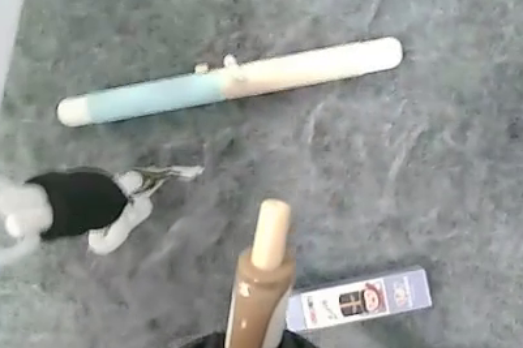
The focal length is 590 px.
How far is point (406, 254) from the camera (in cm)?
24.8
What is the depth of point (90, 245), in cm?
26.5
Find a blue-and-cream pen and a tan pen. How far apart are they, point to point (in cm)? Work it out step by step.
Blue-and-cream pen: pixel (228, 81), depth: about 23.5 cm
Tan pen: pixel (256, 284), depth: about 11.4 cm
Offset in the image plane: about 7.7 cm
Depth offset = 23.5 - 11.4 = 12.1 cm
Distance = sqrt(offset in the image plane^2 + depth offset^2) = sqrt(7.7^2 + 12.1^2) = 14.3 cm
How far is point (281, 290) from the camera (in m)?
0.12
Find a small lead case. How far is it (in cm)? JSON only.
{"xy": [360, 297], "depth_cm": 25.1}
